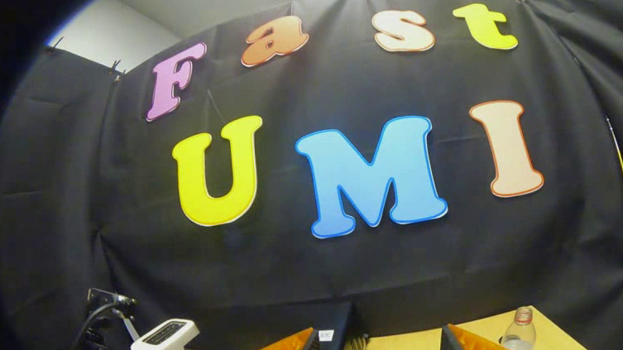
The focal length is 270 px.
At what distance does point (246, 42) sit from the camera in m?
0.776

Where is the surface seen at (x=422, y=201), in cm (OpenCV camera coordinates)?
(27.1, 7.0, 60.7)

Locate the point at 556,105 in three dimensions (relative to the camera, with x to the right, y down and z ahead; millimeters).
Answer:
(696, -294, 520)

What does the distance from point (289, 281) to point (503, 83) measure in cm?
88.5

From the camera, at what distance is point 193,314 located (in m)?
0.705

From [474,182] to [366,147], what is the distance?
11.69 inches

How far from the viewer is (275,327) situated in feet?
1.535

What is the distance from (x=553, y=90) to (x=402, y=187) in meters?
0.624

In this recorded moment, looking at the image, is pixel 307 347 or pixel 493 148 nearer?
pixel 307 347

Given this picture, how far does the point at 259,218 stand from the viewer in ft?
2.251

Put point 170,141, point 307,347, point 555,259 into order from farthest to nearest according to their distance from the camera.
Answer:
point 170,141, point 555,259, point 307,347

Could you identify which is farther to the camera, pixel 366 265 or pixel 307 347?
pixel 366 265

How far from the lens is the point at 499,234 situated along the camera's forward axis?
543 mm

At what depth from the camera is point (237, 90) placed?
29.28 inches

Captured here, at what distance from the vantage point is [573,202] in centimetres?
46.9

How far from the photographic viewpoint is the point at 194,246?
714mm

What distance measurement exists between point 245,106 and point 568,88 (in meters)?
0.994

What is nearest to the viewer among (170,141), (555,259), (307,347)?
(307,347)

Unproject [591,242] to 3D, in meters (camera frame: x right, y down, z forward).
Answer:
(0.785, 0.173, 0.408)

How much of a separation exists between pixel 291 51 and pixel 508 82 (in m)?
0.646

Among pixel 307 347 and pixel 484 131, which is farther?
pixel 484 131

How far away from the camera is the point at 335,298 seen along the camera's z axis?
0.632 metres

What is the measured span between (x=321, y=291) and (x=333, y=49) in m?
0.779
